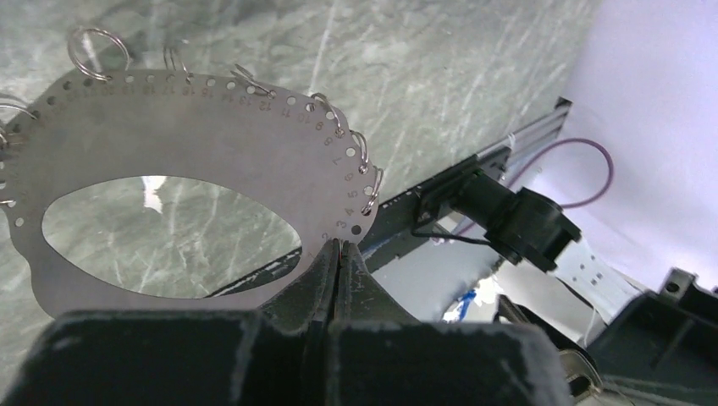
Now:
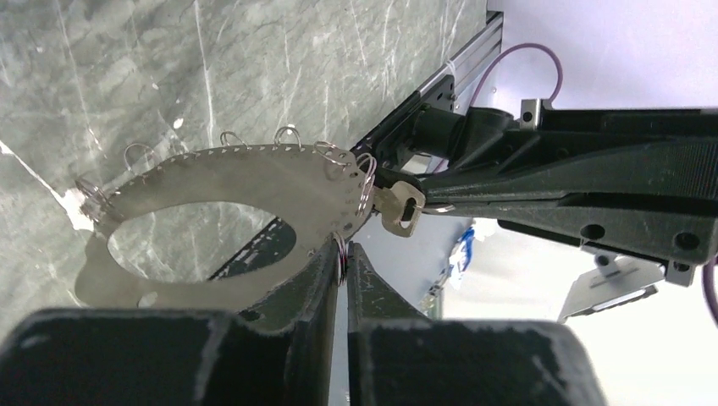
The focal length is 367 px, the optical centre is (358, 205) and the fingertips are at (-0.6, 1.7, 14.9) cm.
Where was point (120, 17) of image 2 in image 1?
[261, 29]
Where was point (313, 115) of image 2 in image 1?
[382, 154]
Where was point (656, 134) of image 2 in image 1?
out of view
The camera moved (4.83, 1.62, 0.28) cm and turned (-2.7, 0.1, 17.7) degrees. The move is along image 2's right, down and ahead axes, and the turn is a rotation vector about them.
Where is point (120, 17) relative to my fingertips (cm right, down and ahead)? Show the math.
Match in image 1: (261, 29)
Lens distortion: small
With the camera's turn undone = (261, 29) rotated by (2.7, -0.1, -17.7) degrees = (205, 47)
Shift in x = 205 - 120 = 85 px
Pixels from centre = 205 - 358 = -153 px
Depth = (focal length * move right - pixels from centre * move ahead) / shift = (367 * 4.83 - (-153) * 0.28) / 85 = (1772.61 - (-42.84)) / 85 = 1815.45 / 85 = 21.4 cm
Right of the camera ~ -14.1 cm
Down from the camera ~ -11.2 cm
From the fingertips = (right, down, depth) - fingertips = (-14.1, -11.2, 21.4) - (-0.6, 1.7, 14.9) = (-13.5, -12.9, 6.5) cm
Between the fingers? no
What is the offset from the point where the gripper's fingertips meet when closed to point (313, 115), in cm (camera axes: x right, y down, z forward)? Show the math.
Match in image 1: (382, 154)
Lens distortion: small
With the camera's turn undone = (382, 154) rotated by (2.7, -0.1, -17.7) degrees = (362, 132)
Shift in x = 362 - 313 = 49 px
Pixels from centre = 362 - 358 = 4 px
Depth = (focal length * move right - pixels from centre * move ahead) / shift = (367 * 4.83 - 4 * 0.28) / 49 = (1772.61 - 1.12) / 49 = 1771.49 / 49 = 36.2 cm
Right of the camera = (x - centre x) * depth / focal length = (313 - 358) * 36.2 / 367 = -4.4 cm
Down from the camera = (y - centre y) * depth / focal length = (115 - 205) * 36.2 / 367 = -8.9 cm
From the fingertips = (right, down, depth) - fingertips = (-4.4, -8.9, 36.2) - (-0.6, 1.7, 14.9) = (-3.8, -10.6, 21.3) cm
Between the fingers? no
